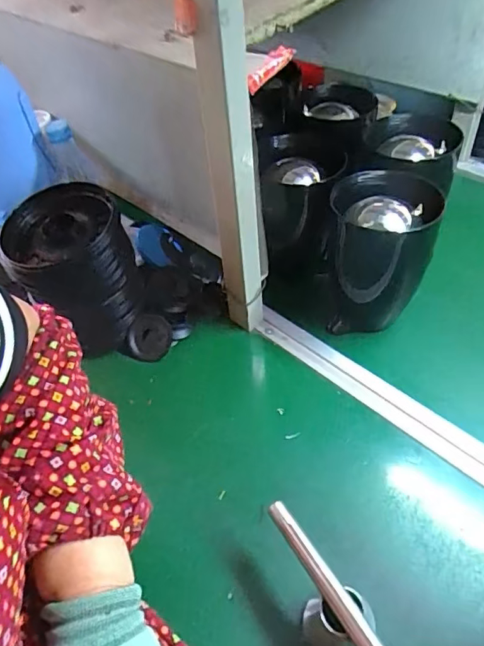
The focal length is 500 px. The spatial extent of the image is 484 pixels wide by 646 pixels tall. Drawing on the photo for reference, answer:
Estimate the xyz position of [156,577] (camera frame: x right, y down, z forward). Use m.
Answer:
(-0.082, 0.244, 0.477)

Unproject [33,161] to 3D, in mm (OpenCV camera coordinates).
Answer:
(-282, -218, 672)

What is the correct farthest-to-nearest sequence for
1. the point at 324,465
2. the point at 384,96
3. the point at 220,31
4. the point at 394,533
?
the point at 384,96
the point at 324,465
the point at 394,533
the point at 220,31

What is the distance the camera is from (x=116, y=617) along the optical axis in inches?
12.99

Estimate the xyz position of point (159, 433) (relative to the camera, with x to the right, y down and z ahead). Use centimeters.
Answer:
(-9.9, 13.3, 59.7)

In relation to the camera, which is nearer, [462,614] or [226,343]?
[462,614]

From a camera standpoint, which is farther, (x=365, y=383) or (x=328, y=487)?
(x=365, y=383)

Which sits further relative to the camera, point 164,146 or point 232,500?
point 164,146

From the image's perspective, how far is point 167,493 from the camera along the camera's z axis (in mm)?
537

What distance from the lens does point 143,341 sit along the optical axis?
673 millimetres

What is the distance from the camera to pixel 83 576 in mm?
331

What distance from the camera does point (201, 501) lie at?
0.531 m

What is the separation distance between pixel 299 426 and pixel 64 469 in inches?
11.93

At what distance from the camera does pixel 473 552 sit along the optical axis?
1.577ft

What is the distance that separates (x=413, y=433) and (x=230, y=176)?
1.171 feet

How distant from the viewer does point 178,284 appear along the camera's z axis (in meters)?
0.729

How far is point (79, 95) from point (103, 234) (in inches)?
12.51

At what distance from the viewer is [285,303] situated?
80.2 cm

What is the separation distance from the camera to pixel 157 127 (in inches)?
26.80

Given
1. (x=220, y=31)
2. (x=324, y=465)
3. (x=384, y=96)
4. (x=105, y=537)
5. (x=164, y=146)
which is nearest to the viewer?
(x=105, y=537)

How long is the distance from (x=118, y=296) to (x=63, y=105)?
37.1 cm

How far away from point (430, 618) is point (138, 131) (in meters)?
0.690

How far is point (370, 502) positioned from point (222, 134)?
41.5 centimetres
